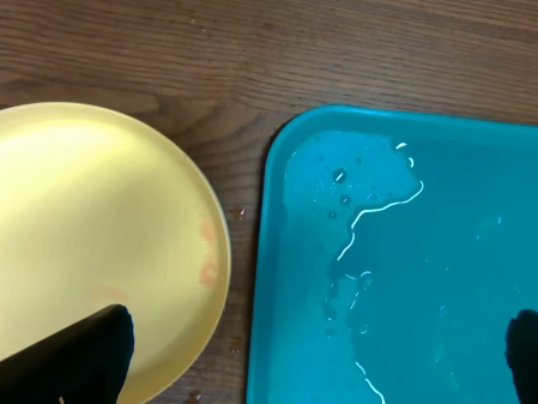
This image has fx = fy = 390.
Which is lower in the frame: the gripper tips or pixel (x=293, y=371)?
Pixel (x=293, y=371).

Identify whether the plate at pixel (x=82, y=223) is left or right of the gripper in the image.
Left.

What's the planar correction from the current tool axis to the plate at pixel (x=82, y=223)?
0.150 metres to the left and 0.054 metres down.

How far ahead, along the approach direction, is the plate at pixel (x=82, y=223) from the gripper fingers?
0.137 metres.

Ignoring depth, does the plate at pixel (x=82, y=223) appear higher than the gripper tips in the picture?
Yes.

